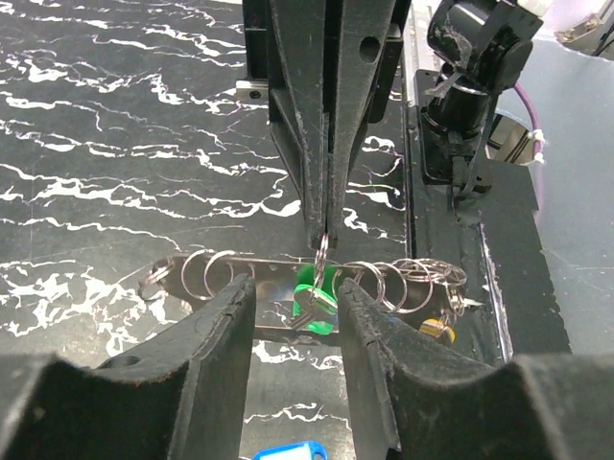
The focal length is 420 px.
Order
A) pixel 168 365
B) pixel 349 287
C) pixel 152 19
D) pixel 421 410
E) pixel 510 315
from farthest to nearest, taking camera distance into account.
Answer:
pixel 152 19, pixel 510 315, pixel 349 287, pixel 168 365, pixel 421 410

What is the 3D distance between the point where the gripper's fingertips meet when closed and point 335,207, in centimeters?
4.0

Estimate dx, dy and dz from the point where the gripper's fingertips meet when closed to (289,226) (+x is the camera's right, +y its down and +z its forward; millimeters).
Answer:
(-11, -22, 218)

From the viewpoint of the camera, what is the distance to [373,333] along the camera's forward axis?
0.09m

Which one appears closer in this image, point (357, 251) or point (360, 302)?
point (360, 302)

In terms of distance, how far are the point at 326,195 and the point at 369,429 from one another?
0.11 metres

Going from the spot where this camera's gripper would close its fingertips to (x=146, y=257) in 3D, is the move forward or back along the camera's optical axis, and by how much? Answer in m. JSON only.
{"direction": "forward", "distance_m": 0.184}

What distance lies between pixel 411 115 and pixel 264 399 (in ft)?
1.15

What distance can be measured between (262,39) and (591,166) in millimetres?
434

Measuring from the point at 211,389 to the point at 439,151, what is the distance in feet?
1.36

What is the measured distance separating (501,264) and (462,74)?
0.610 ft

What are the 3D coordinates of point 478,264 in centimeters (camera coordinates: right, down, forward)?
(15.1, 3.1, 36.5)

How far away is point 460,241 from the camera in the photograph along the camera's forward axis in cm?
37.9

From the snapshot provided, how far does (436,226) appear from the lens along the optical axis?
387 millimetres

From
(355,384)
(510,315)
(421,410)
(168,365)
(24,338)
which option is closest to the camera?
(421,410)

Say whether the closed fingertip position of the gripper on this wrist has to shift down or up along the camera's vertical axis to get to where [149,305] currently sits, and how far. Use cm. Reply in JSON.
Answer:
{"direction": "down", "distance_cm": 3.7}

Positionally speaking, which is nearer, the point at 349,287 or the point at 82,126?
the point at 349,287

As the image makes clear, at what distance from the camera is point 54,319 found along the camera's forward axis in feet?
0.96

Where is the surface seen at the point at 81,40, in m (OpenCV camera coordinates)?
(-0.285, -0.239, 0.516)

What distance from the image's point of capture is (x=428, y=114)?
18.07 inches

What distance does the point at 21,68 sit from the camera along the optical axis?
0.47m

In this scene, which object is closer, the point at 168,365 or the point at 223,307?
the point at 168,365

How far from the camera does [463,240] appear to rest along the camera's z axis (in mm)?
380

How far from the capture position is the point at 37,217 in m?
0.35

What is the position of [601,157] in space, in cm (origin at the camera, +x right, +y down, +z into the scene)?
(33.6, -8.3, 47.3)

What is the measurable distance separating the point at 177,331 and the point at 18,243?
31.4cm

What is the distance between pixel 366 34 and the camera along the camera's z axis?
155mm
